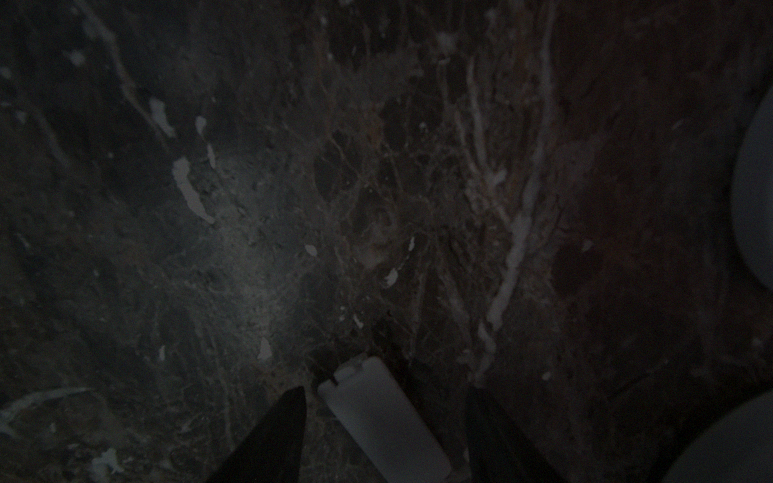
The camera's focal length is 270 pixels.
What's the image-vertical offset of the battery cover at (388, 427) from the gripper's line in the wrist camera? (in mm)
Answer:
Down 9 millimeters
